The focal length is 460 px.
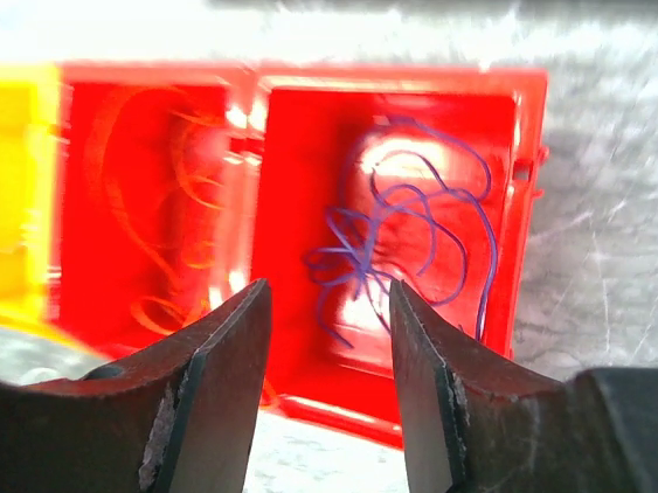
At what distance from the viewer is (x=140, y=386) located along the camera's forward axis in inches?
2.54

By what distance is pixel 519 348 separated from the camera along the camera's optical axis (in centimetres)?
23.9

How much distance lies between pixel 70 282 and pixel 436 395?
0.824ft

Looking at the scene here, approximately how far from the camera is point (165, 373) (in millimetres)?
76

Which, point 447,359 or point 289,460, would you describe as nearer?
point 447,359

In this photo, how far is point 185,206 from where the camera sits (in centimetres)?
31.3

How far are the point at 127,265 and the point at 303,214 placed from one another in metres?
0.133

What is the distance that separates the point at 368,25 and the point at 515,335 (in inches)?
7.49

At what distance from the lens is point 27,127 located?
34.4 cm

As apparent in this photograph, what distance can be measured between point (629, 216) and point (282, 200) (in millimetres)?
167

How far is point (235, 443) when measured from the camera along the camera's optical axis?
0.346 feet

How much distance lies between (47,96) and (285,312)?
6.82 inches

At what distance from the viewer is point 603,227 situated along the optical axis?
0.719 feet

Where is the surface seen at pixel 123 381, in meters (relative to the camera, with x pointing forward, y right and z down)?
(0.071, -0.031, 0.021)

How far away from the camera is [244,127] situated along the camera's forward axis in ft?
0.660

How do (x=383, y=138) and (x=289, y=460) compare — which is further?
(x=289, y=460)

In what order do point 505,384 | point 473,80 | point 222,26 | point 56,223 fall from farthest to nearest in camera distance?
point 222,26
point 56,223
point 473,80
point 505,384

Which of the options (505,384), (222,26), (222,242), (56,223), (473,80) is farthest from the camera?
(222,26)

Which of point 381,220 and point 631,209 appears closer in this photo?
point 631,209

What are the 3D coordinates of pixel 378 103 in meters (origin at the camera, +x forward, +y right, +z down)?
(0.197, 0.021, -0.062)

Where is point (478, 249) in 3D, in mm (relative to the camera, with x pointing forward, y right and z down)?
(240, 79, 1)

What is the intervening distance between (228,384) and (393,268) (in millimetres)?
172

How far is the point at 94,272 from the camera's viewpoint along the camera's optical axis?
0.275 m
